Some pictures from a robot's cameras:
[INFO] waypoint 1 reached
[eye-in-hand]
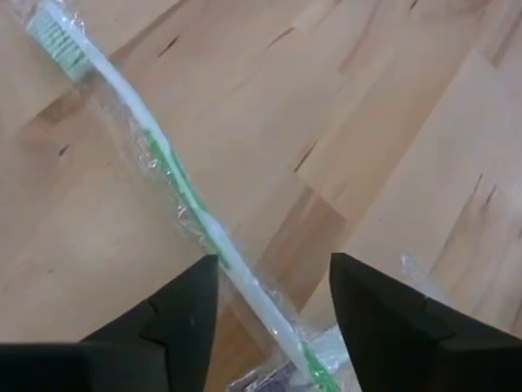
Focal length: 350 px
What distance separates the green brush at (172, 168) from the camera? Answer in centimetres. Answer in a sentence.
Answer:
The estimated depth of the green brush at (172, 168) from the camera is 14.1 centimeters.
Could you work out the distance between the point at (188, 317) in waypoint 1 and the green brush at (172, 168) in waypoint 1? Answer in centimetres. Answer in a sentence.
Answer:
From the point at (188, 317) in waypoint 1 to the green brush at (172, 168) in waypoint 1 it is 8.5 centimeters.
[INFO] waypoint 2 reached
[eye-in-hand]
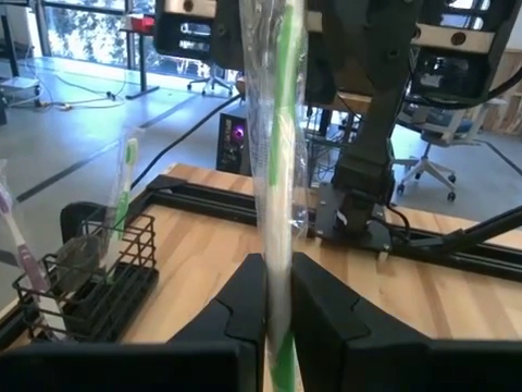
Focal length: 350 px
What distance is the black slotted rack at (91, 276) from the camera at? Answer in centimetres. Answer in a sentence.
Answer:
Seen from the camera, the black slotted rack at (91, 276) lies at a depth of 41.7 centimeters.
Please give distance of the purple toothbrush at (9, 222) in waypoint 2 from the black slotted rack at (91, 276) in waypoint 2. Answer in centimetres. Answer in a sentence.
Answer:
The distance from the purple toothbrush at (9, 222) in waypoint 2 to the black slotted rack at (91, 276) in waypoint 2 is 15.1 centimeters.
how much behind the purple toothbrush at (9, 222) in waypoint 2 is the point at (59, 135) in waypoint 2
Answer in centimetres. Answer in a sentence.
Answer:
Taking the purple toothbrush at (9, 222) in waypoint 2 as the reference, the point at (59, 135) in waypoint 2 is farther away by 270.8 centimeters.
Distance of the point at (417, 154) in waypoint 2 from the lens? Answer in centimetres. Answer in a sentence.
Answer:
The estimated depth of the point at (417, 154) in waypoint 2 from the camera is 312.5 centimeters.
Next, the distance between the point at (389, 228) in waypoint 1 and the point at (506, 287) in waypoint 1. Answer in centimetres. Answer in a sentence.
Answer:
The point at (389, 228) in waypoint 1 and the point at (506, 287) in waypoint 1 sit about 7.4 centimeters from each other.
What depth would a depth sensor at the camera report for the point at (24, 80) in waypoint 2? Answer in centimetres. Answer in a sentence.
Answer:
The distance from the camera to the point at (24, 80) in waypoint 2 comes out to 370.0 centimeters.
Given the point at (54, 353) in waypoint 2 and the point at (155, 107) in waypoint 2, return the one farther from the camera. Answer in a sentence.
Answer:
Of the point at (54, 353) in waypoint 2 and the point at (155, 107) in waypoint 2, the more distant from the viewpoint is the point at (155, 107) in waypoint 2.
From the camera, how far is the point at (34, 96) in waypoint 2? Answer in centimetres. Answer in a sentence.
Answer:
The camera is separated from the point at (34, 96) in waypoint 2 by 359.5 centimeters.
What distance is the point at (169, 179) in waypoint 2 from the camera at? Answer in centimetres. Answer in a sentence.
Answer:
Looking through the camera, the point at (169, 179) in waypoint 2 is about 69.0 centimeters away.
